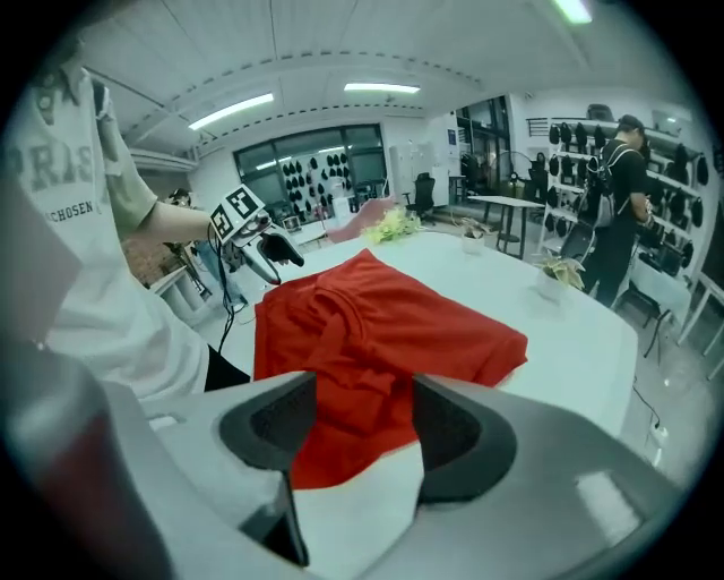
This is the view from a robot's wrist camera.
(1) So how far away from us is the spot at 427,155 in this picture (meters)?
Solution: Somewhere near 3.45 meters.
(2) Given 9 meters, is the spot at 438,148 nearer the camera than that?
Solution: Yes.
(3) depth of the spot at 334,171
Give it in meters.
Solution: The depth is 3.76 meters.
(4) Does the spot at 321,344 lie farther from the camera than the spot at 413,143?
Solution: No.
